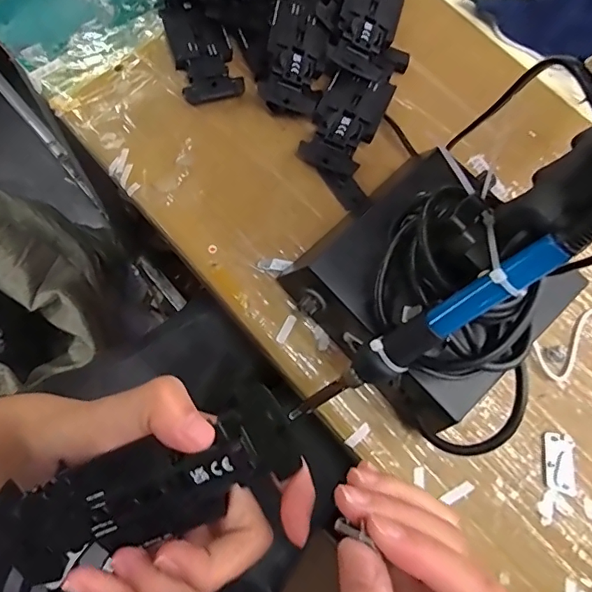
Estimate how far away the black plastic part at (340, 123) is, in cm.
36.1
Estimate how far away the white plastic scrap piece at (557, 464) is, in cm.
30.1
